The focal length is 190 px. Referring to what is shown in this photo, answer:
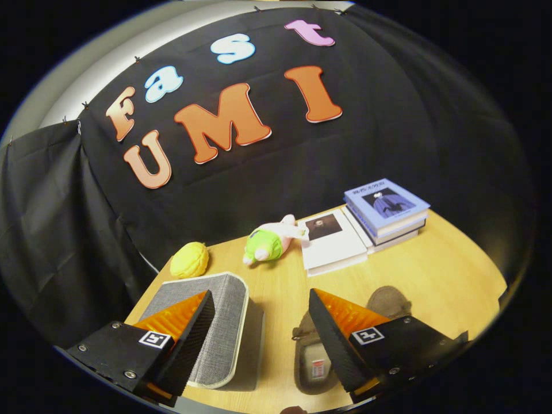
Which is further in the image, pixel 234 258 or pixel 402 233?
pixel 234 258

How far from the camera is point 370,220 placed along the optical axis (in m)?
0.41

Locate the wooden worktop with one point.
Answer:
[422, 270]

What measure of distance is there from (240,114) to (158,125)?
392mm

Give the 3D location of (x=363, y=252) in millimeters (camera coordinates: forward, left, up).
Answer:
(402, -209, -121)

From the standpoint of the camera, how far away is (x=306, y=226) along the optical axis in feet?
2.02

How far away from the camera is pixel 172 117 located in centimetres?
65.2

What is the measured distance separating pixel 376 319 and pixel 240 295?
0.805 ft

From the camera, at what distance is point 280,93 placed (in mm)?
612

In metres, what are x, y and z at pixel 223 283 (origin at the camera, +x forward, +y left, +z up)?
(0.278, 0.085, -0.145)

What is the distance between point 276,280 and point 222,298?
0.773 feet

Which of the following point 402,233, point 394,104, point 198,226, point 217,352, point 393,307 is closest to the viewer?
point 217,352

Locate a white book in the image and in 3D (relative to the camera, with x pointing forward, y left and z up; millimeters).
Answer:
[332,241], at (487, -153, -104)

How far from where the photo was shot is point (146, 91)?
22.86 inches

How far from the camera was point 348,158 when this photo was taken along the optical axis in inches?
28.22

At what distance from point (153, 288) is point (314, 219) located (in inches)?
28.97

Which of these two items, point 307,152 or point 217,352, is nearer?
point 217,352

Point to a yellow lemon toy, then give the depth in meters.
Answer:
(188, 259), 0.573 meters

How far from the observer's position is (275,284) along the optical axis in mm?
447

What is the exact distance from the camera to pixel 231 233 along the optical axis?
88.6cm

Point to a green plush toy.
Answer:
(268,241)
